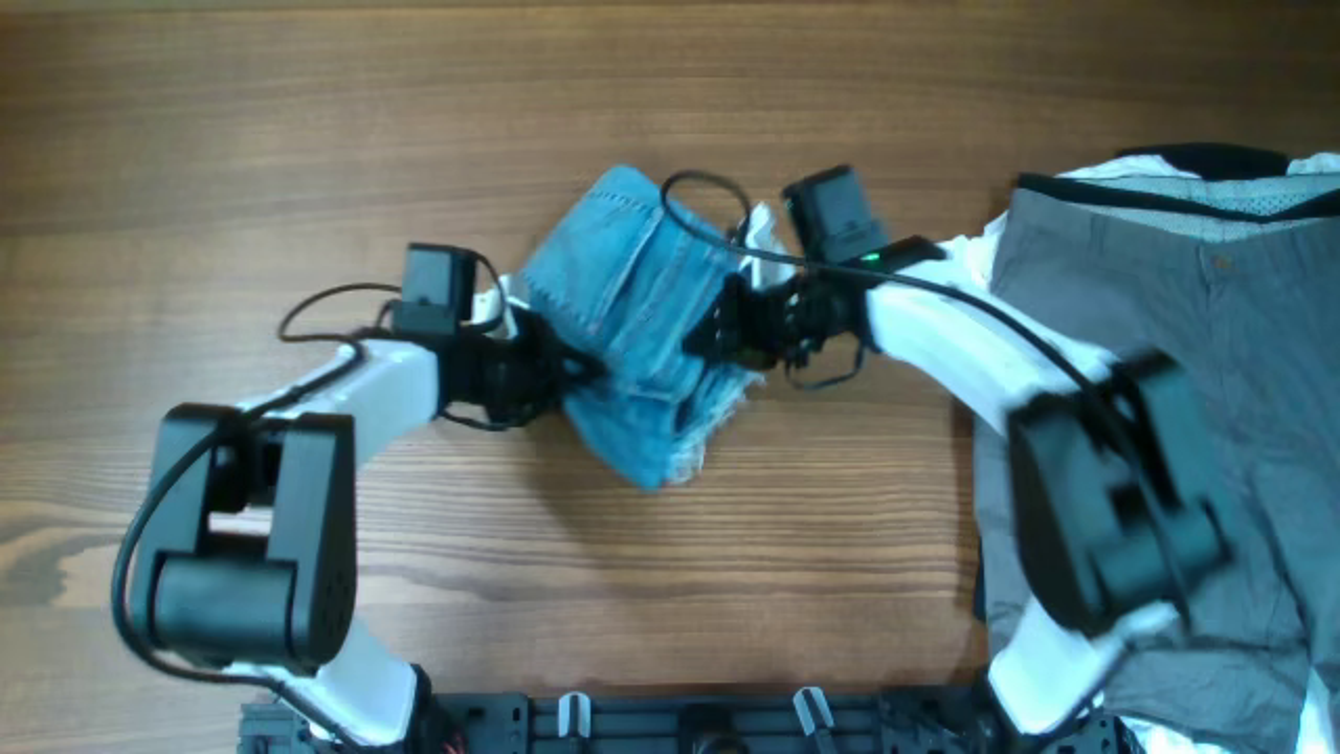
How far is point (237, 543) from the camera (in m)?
0.48
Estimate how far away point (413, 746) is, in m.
0.69
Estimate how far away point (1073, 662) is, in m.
0.56
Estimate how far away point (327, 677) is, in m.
0.54
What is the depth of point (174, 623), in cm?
46.0
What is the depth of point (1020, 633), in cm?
62.3
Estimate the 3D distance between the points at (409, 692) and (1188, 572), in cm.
50.4
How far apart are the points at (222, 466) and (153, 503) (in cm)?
4.3
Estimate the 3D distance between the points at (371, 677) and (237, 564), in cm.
18.2
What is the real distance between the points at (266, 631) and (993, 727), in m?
0.51
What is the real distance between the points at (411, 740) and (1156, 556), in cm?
50.5
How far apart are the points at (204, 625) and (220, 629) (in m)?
0.008
